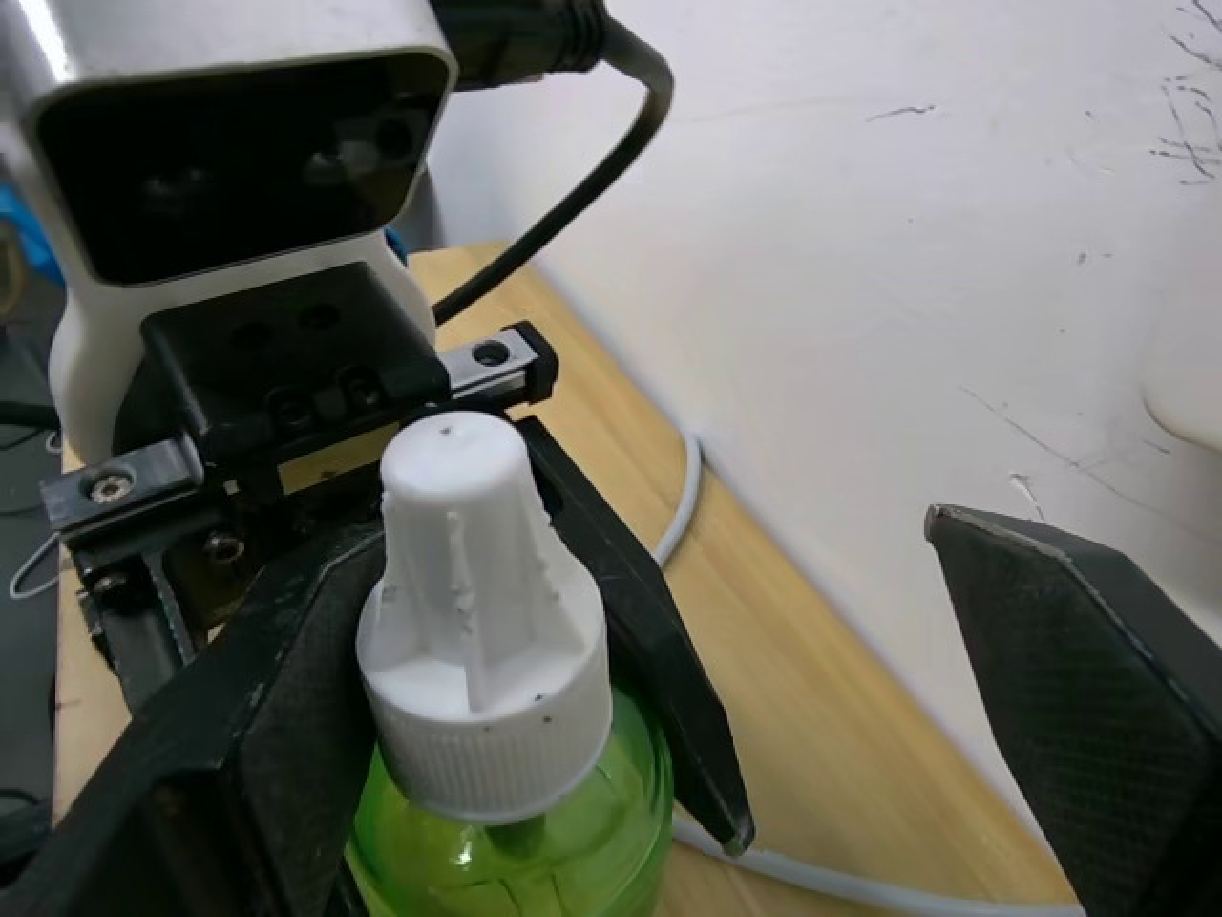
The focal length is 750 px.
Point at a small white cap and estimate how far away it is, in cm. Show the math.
Location: (482, 639)
Edges: (462, 414), (496, 821)
Size in the image = √((496 - 462)² + (821 - 414)²) = 408 px
Real size ≈ 4.1 cm
Distance from the camera = focal length × real size / size in the image = 750 × 4.1 / 408 = 7.5 cm
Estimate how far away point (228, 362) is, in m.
0.108
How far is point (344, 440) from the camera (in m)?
0.109
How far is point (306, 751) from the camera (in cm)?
6.6
